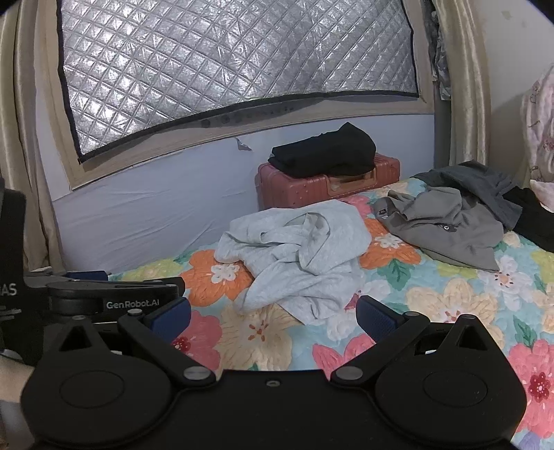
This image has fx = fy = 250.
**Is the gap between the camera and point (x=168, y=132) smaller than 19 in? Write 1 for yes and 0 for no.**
0

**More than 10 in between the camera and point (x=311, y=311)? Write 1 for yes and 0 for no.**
1

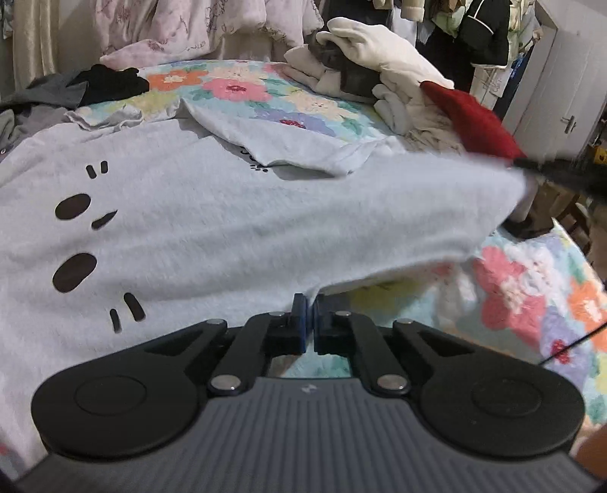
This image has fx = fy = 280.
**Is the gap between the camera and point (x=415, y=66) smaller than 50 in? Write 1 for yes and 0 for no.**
1

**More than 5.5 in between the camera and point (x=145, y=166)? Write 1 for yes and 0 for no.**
1

